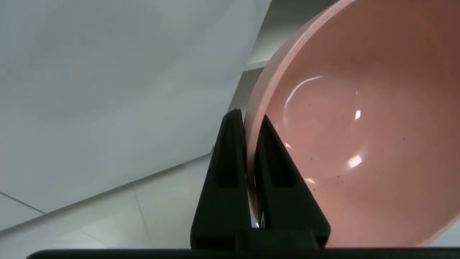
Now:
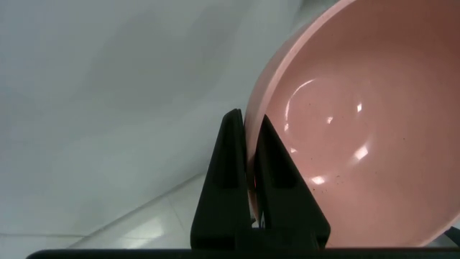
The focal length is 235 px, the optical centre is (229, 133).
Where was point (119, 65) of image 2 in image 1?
[116, 37]
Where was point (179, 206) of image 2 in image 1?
[142, 204]
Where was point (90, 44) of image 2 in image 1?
[98, 15]
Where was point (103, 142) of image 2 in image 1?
[87, 103]
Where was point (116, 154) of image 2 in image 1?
[96, 120]
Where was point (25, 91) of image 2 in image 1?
[42, 38]
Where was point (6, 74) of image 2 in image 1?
[34, 22]
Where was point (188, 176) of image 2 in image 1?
[156, 168]
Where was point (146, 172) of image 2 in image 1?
[118, 149]
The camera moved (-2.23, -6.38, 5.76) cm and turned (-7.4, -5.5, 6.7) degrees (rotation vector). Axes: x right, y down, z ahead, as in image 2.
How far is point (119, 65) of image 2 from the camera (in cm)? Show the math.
Same point in image 1: (116, 37)
Lens distortion: small
With the camera's turn undone = (116, 37) rotated by (7.4, 5.5, -6.7) degrees = (125, 18)
Disparity in y = 18 - 65 = -47 px
Pixels from centre = 18 - 133 = -115 px
Depth = (focal length * move down - pixels from centre * move ahead) / disparity = (235 * (-6.38) - (-115) * 5.76) / (-47) = (-1499.3 - (-662.4)) / (-47) = -836.9 / (-47) = 17.8 cm
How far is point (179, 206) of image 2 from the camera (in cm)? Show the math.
Same point in image 1: (142, 204)
Lens distortion: small
With the camera's turn undone = (142, 204) rotated by (7.4, 5.5, -6.7) degrees = (176, 178)
Disparity in y = 178 - 206 = -28 px
Pixels from centre = 178 - 133 = 45 px
Depth = (focal length * move down - pixels from centre * move ahead) / disparity = (235 * (-6.38) - 45 * 5.76) / (-28) = (-1499.3 - 259.2) / (-28) = -1758.5 / (-28) = 62.8 cm
